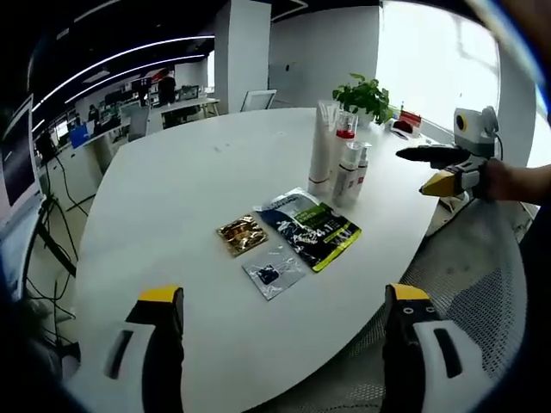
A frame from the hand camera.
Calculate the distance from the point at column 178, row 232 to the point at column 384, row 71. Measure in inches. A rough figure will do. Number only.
111
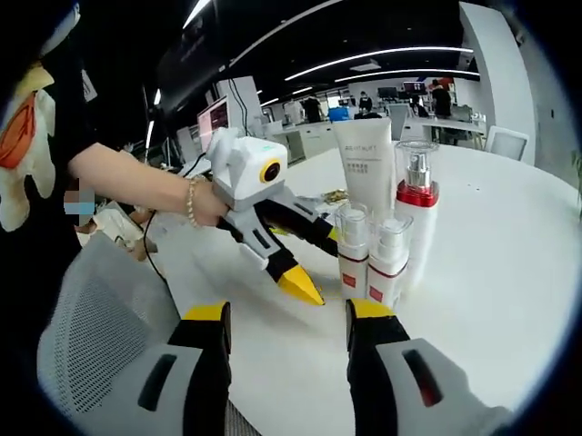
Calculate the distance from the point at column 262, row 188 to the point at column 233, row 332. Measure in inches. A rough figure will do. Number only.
7
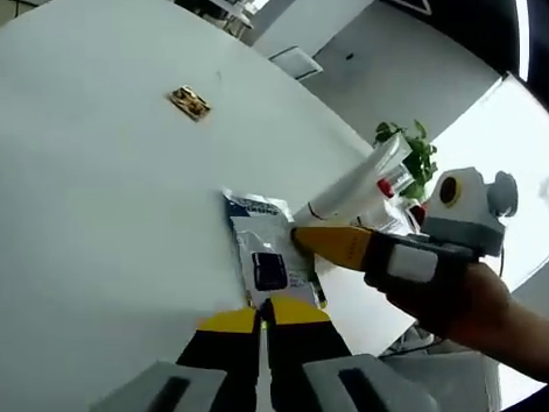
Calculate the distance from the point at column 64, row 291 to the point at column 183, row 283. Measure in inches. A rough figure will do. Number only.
4
